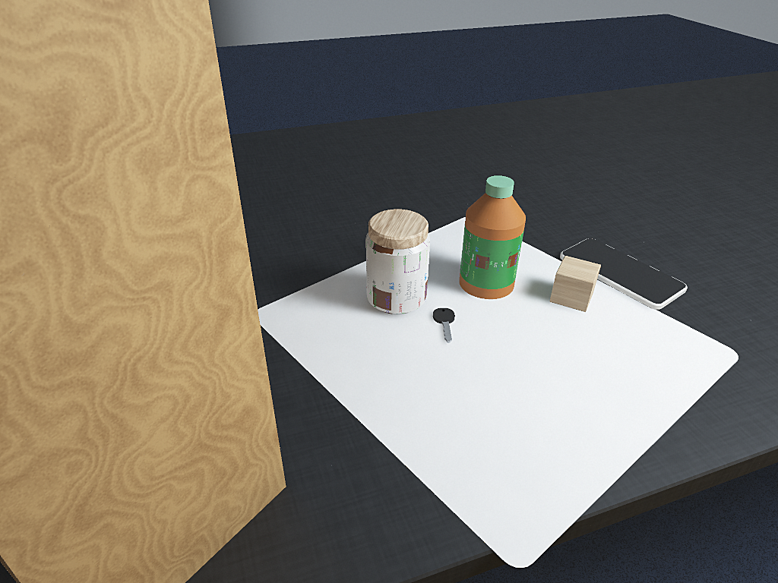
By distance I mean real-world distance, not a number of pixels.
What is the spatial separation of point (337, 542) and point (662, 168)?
2.828ft

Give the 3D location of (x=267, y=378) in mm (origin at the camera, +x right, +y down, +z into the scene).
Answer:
(-85, 61, 400)

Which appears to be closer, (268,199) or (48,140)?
(48,140)

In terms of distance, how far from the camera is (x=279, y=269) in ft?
2.410

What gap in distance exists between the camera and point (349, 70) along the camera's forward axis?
157.81 inches

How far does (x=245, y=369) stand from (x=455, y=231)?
0.497 meters

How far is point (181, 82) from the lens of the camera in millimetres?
264

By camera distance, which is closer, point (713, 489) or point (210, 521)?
point (210, 521)

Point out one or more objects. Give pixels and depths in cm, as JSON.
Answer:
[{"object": "key", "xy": [444, 319], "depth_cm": 64.9}, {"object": "jar", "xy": [397, 261], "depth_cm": 61.2}]

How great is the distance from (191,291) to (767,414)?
1.757 feet

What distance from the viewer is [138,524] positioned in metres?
0.350

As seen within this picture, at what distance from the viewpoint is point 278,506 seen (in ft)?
1.514

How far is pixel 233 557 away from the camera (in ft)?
1.401

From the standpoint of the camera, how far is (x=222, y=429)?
381 mm

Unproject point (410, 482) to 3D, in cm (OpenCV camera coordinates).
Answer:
(1.8, 16.0, 48.1)

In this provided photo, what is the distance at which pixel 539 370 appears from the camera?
1.937 ft

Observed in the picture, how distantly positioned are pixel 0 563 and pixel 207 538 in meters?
0.156

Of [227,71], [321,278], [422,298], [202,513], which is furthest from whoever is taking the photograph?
[227,71]
